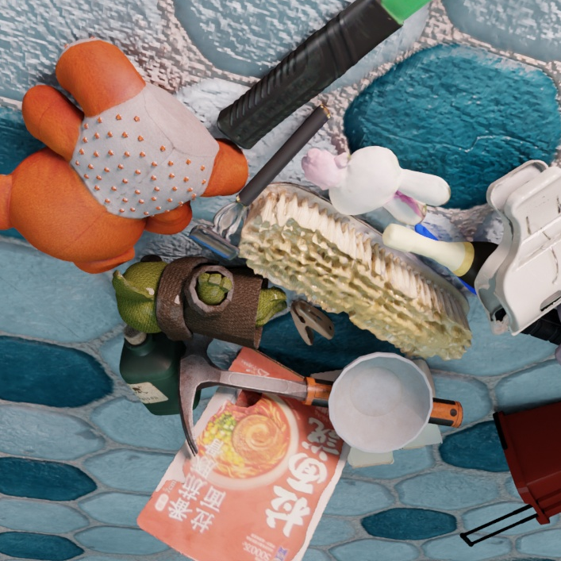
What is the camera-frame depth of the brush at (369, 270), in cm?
67.3
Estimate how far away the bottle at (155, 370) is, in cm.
78.2
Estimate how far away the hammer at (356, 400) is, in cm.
77.8
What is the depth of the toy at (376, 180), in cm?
58.9
